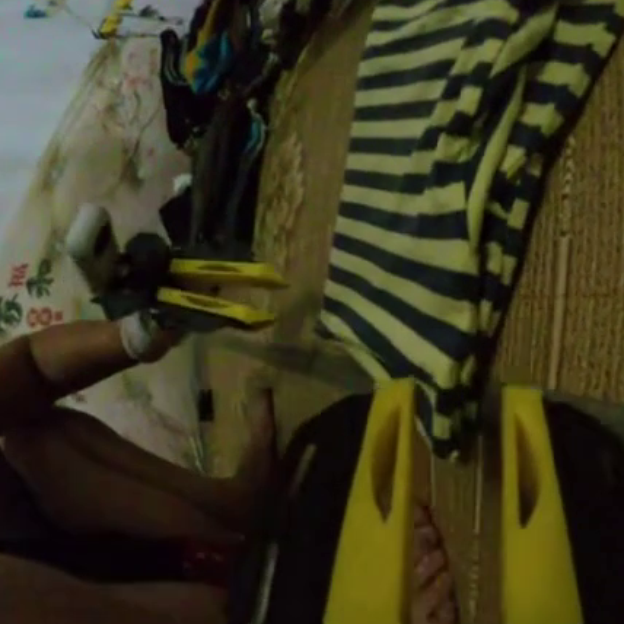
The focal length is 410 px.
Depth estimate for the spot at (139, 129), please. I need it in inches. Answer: 76.0 in
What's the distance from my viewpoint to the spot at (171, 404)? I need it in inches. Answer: 78.3 in
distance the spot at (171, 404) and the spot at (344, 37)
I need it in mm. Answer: 1723 mm
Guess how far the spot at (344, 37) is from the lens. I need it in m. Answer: 0.767 m
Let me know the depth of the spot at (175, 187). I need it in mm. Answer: 1964 mm
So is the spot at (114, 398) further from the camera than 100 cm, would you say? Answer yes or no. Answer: yes
